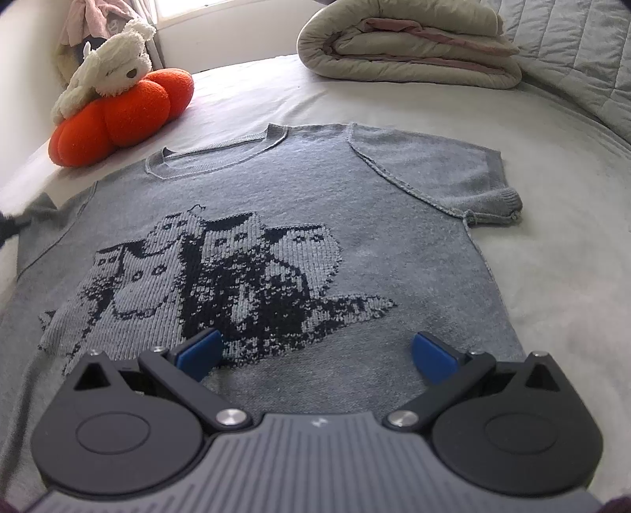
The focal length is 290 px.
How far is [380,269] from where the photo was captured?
0.18 meters

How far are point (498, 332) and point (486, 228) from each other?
96 mm

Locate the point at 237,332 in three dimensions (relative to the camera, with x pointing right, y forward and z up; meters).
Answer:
(-0.045, 0.156, -0.038)

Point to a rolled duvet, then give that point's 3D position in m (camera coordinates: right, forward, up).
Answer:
(406,47), at (0.198, 0.506, 0.485)

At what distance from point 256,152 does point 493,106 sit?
43.9 cm

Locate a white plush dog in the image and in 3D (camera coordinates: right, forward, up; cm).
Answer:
(107,67), at (-35.4, 30.7, 32.8)

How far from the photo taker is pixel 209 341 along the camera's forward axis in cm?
11.5

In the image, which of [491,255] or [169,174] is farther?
[169,174]

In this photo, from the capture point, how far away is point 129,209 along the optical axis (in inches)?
10.48

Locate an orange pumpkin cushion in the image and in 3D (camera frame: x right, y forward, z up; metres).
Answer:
(122, 118), at (-0.336, 0.374, 0.248)

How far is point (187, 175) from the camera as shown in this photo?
29.8 centimetres

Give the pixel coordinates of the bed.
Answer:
(552, 245)

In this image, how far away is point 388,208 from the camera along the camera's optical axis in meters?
0.22

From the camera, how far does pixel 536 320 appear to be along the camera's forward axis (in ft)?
0.47

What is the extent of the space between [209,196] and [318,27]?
19.73 inches

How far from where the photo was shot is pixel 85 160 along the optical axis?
0.39 meters

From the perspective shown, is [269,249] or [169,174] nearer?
[269,249]

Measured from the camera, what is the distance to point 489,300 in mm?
158

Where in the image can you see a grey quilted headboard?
(572,51)

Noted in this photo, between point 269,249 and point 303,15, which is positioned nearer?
point 269,249

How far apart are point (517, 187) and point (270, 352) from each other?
0.894 ft

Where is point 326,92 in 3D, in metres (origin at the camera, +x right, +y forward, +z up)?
(0.015, 0.488, 0.323)
